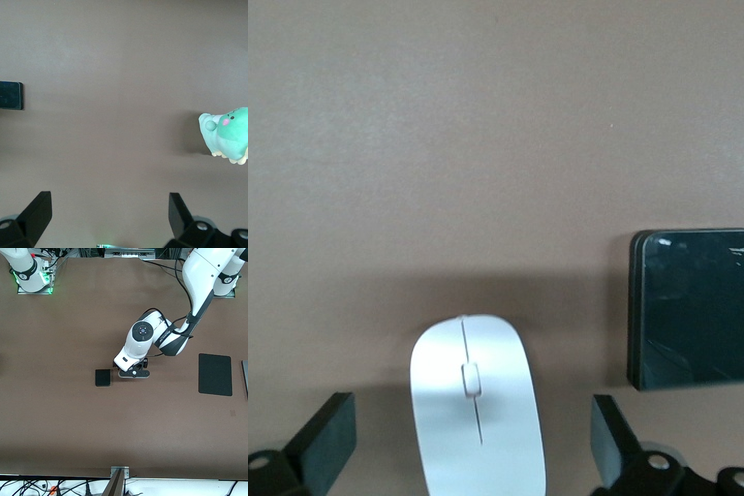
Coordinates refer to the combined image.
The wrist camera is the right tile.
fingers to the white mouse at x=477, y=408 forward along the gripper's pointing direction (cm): 2.2
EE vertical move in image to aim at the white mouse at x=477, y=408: down
